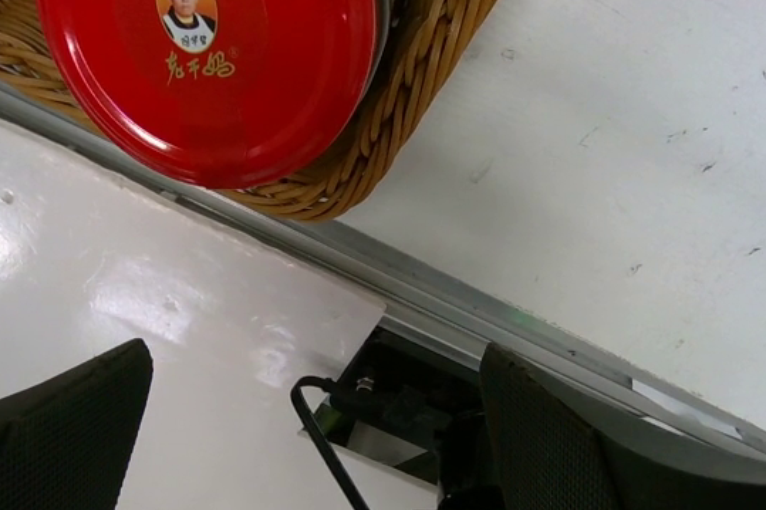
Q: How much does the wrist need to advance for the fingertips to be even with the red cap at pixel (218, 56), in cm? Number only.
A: 2
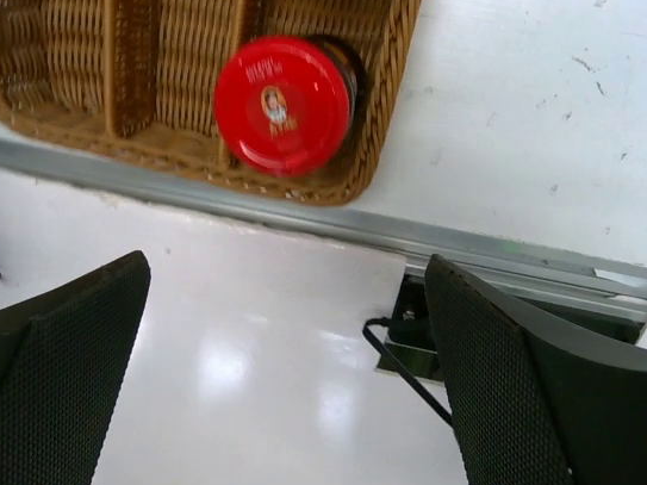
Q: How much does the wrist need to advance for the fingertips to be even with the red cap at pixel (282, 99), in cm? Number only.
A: 10
